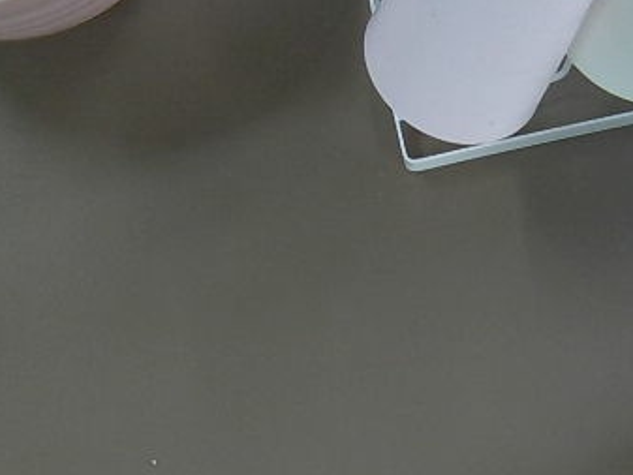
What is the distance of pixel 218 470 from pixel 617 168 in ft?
0.793

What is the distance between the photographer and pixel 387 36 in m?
0.329

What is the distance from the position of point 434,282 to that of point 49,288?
19.0 centimetres

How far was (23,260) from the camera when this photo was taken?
0.452 metres

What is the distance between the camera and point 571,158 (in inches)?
16.72

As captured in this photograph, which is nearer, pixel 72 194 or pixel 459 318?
pixel 459 318

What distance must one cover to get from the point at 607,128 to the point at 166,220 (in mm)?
223

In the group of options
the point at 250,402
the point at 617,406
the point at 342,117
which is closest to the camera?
the point at 617,406

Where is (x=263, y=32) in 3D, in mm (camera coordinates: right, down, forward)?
(-26, -105, 463)

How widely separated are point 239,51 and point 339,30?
0.171 feet

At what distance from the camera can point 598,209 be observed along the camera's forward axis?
1.368 ft

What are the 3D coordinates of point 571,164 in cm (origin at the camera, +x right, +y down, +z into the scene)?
(12.6, -3.6, 42.4)

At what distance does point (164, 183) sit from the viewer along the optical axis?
17.77 inches

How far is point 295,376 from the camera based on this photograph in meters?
0.419

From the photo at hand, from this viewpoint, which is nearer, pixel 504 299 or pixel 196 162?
pixel 504 299

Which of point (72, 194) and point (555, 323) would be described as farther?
point (72, 194)

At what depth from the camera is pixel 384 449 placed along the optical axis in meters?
0.405

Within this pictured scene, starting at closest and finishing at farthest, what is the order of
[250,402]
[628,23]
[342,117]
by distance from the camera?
[628,23] < [250,402] < [342,117]

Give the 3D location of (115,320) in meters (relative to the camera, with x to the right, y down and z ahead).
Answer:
(-0.097, 0.041, 0.438)

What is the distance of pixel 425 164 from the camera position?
431 mm

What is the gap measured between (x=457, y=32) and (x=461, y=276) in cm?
15.0

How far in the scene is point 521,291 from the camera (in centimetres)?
41.3

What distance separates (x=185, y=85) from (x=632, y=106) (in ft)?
0.740
